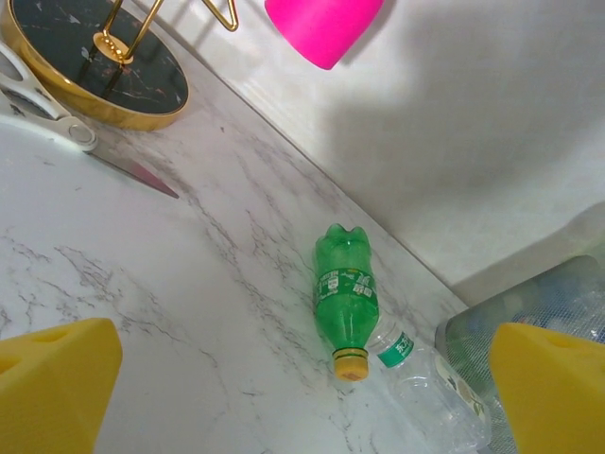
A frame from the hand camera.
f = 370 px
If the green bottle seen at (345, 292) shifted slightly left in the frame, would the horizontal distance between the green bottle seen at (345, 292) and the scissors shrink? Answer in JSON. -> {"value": "yes"}
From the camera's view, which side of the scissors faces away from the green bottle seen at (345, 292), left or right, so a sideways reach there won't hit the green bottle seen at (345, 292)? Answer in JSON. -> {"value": "left"}
